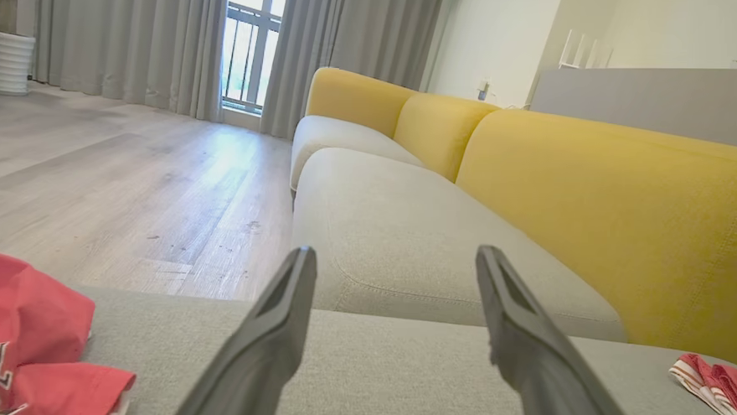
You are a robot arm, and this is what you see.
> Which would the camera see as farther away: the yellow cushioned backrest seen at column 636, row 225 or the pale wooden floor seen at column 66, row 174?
The pale wooden floor
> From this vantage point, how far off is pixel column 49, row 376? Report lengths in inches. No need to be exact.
9 inches
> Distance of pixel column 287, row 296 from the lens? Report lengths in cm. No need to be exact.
9 centimetres
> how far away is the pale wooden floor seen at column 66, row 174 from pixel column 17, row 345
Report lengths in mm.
1657 millimetres
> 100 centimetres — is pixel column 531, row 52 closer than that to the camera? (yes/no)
No
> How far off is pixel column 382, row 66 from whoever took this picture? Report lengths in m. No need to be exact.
3.54 metres
